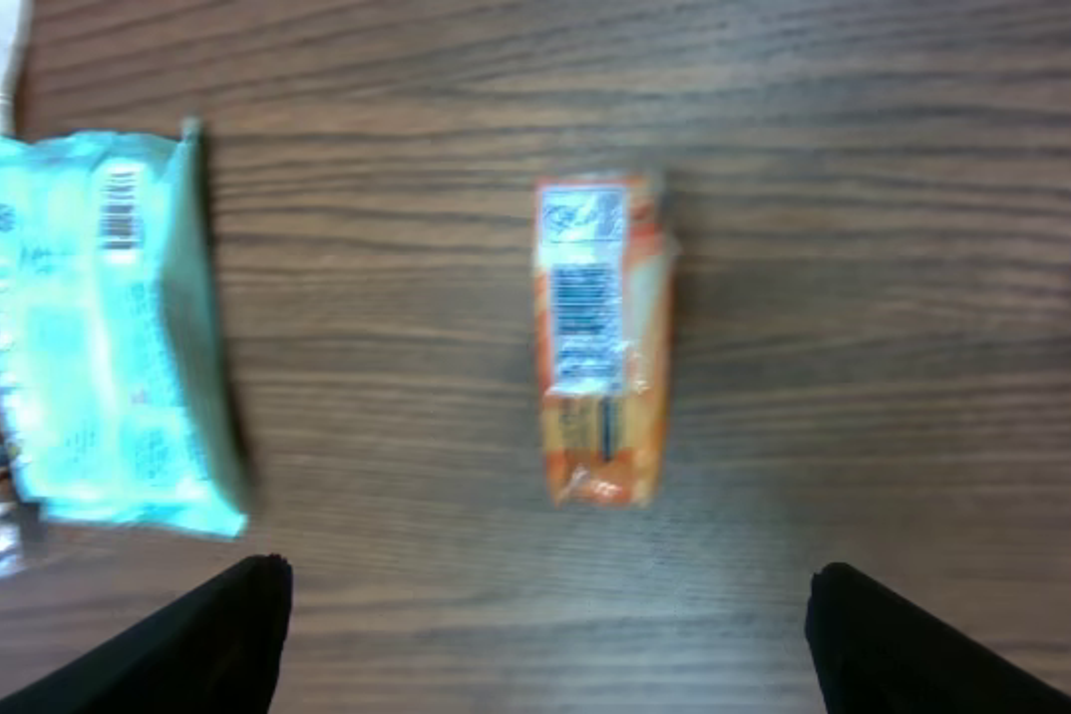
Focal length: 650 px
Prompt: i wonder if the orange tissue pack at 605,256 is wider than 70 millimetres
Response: no

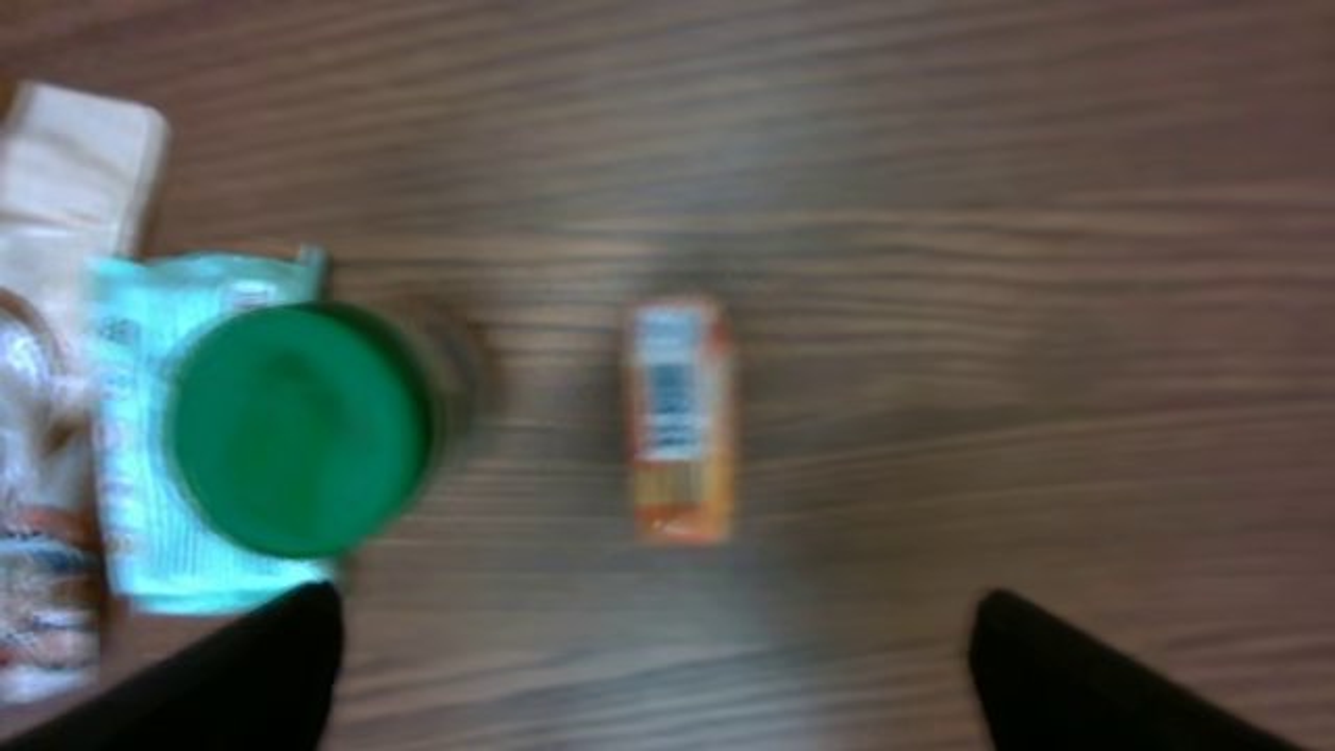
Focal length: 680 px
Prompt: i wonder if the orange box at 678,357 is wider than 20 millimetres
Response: yes

